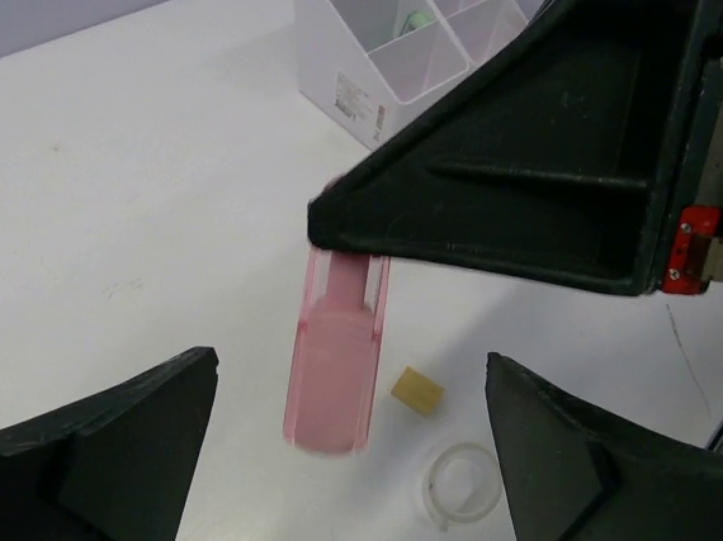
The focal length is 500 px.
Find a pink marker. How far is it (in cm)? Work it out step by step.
Pixel: (334, 368)
Edges: (295, 346), (378, 358)
Size in the image = sqrt((378 - 295)^2 + (358 - 346)^2) = 84 px
True size: about 2.5 cm
Distance = focal length * true size / size in the image = 500 * 2.5 / 84 = 14.9 cm
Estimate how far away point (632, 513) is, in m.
0.067
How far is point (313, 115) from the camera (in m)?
0.498
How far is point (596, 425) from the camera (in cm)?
8.9
